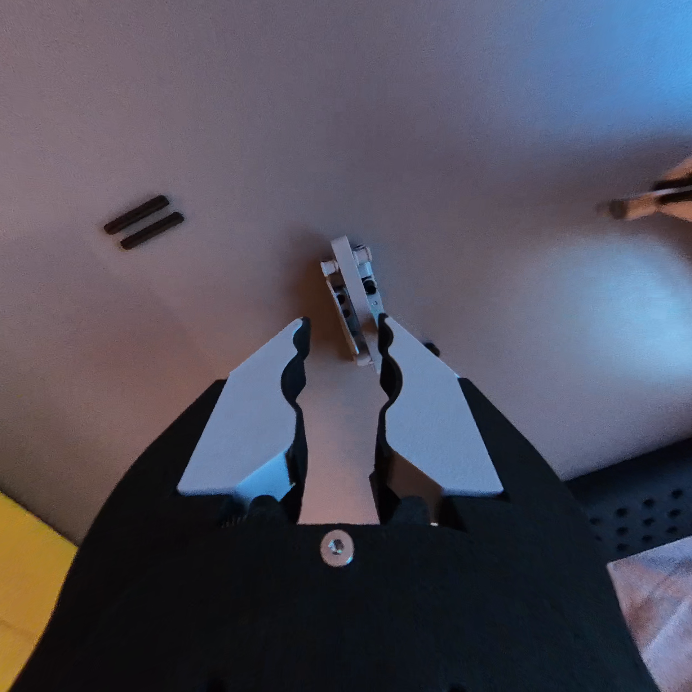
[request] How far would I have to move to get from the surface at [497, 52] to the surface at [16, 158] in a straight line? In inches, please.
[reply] 8
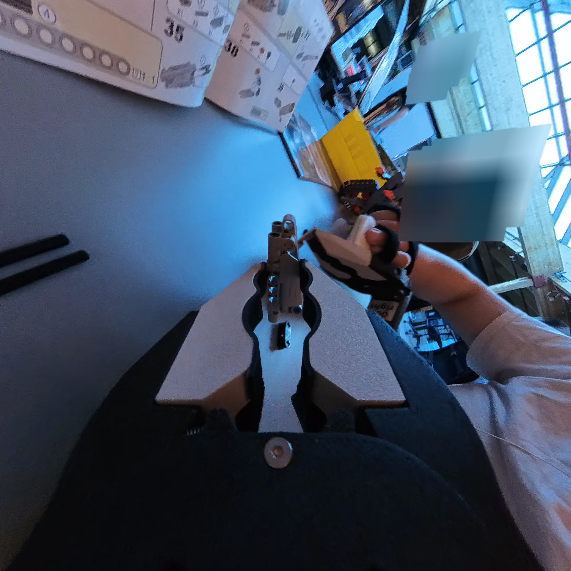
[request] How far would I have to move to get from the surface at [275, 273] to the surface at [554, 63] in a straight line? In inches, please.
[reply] 295
